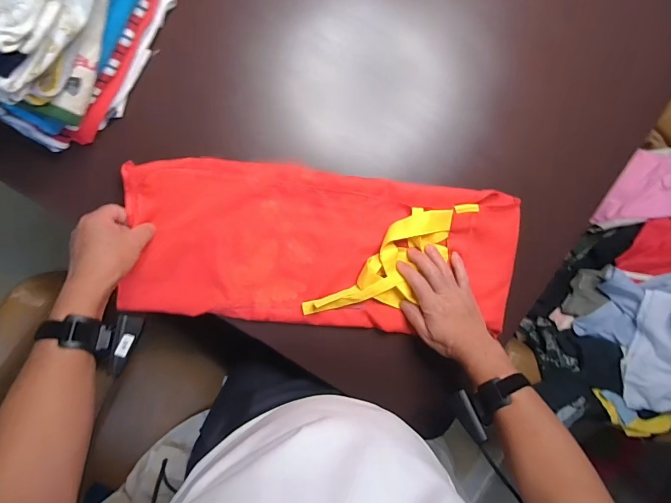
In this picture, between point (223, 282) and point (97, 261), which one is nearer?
point (97, 261)

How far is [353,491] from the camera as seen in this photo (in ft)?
0.93

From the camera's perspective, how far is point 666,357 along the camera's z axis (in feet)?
2.51

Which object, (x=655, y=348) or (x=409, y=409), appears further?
(x=655, y=348)

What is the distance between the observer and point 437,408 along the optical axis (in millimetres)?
633

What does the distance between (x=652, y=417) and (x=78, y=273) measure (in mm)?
1084

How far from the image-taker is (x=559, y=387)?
79.4cm

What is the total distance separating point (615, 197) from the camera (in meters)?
0.83

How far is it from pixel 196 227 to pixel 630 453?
1849 millimetres

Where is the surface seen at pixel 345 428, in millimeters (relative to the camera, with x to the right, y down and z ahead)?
(9, 167, 361)

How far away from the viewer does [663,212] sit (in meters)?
0.80

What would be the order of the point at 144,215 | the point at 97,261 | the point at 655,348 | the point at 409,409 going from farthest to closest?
the point at 655,348 → the point at 409,409 → the point at 144,215 → the point at 97,261

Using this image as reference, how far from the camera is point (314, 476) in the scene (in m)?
0.29

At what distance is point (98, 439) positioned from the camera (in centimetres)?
88.6

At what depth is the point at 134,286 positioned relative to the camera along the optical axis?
548 millimetres

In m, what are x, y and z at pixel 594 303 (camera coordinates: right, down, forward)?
(0.558, 0.112, 0.829)

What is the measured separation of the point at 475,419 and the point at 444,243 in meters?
0.26

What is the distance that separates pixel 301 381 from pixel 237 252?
0.24 metres

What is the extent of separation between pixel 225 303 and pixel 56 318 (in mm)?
207

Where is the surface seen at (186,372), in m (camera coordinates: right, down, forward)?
(-0.349, 0.283, 0.900)

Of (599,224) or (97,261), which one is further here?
(599,224)

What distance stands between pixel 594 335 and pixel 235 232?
2.550 ft

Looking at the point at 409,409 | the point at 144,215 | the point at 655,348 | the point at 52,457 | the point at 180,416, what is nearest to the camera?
the point at 52,457
